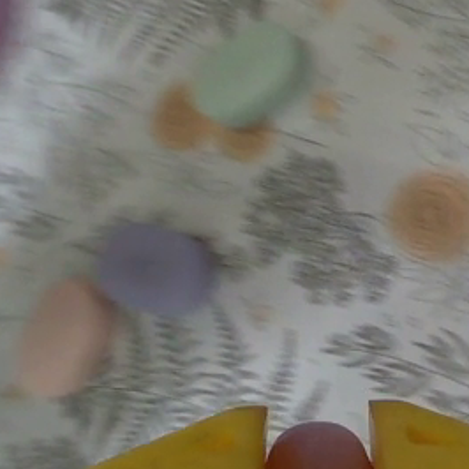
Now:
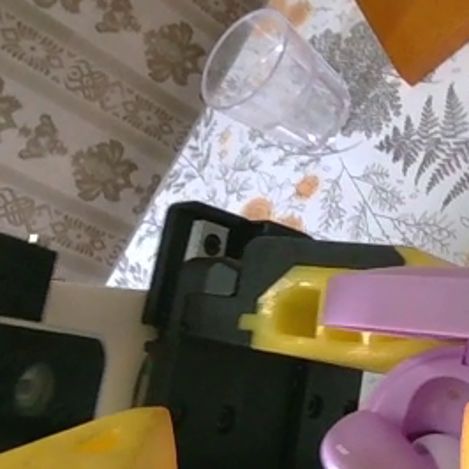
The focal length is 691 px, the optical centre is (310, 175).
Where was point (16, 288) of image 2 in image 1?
moved
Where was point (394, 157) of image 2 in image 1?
[63, 16]
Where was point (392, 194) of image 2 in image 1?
[65, 58]
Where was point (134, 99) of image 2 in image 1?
out of view
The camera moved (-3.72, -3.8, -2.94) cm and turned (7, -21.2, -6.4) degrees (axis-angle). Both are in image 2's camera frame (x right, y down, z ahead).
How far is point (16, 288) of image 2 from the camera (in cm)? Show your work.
In image 1: it moved, so can't triangulate
Estimated depth ≈ 13.8 cm
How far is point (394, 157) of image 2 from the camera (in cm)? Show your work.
In image 1: (63, 16)
Lens distortion: small
With the camera's turn undone = (63, 16) rotated by (-7, 21.2, 6.4) degrees = (343, 99)
Parallax in y = 99 - 157 = -58 px
Pixels from centre = 99 - 175 = -76 px
Depth = (focal length × move down - pixels from centre × move ahead) / parallax = (691 × (-3.8) - (-76) × (-2.94)) / (-58) = (-2625.8 - 223.44) / (-58) = -2849.24 / (-58) = 49.1 cm
